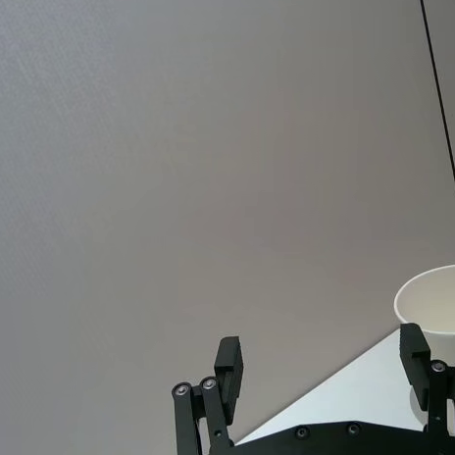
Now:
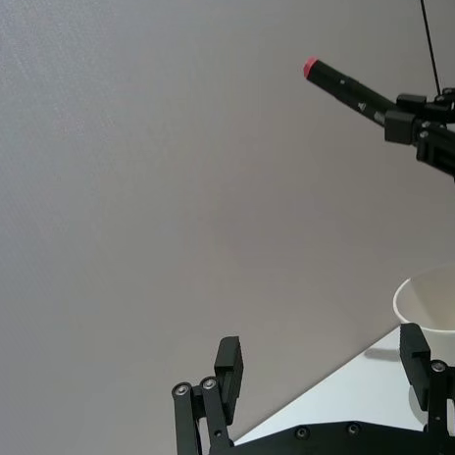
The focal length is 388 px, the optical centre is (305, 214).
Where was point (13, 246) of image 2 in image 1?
[16, 249]
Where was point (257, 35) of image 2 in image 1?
[258, 38]
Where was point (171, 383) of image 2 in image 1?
[172, 384]
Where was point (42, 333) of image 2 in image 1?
[46, 335]
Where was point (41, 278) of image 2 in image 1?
[44, 281]
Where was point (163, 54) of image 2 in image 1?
[164, 57]
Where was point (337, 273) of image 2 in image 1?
[338, 274]
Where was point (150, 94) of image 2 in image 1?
[152, 97]
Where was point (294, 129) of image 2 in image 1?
[295, 131]
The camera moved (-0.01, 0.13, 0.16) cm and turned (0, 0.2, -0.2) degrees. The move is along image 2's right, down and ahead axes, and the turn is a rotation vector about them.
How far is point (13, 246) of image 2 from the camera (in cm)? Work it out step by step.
Same point in image 1: (16, 249)
Lens distortion: small
Corrected for the turn = (16, 249) rotated by (0, -0.2, 0.2) degrees = (14, 248)
Disparity in y = 248 − 246 = 2 px, too small to triangulate
Depth by eye ≈ 25.2 cm
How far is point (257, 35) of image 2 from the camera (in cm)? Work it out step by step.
Same point in image 1: (258, 38)
Lens distortion: small
Corrected for the turn = (258, 38) rotated by (0, -0.2, 0.2) degrees = (257, 38)
Disparity in y = 38 − 35 = 3 px, too small to triangulate
Depth by eye ≈ 32.1 cm
